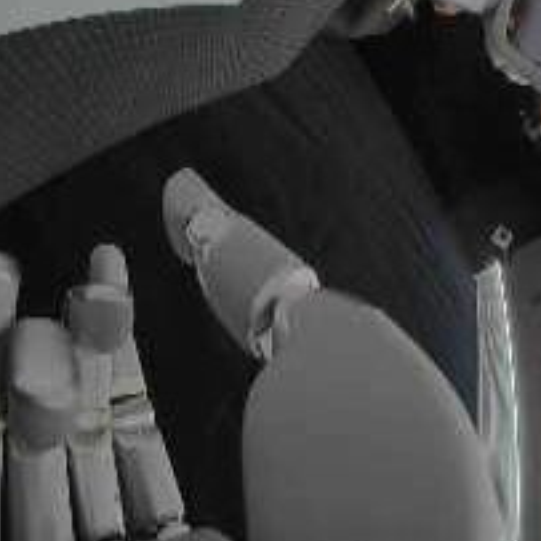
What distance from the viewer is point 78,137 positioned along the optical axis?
0.29 metres

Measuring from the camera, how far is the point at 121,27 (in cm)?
22.4

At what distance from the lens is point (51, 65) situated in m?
0.19

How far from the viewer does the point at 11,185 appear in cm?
23.7

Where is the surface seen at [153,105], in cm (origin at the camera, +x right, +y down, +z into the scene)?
(-12.5, -15.2, 37.6)

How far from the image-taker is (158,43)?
0.940ft

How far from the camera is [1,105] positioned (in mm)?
170

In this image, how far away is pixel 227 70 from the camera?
1.629ft

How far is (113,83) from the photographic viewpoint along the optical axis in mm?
271

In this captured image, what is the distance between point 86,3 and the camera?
0.17m
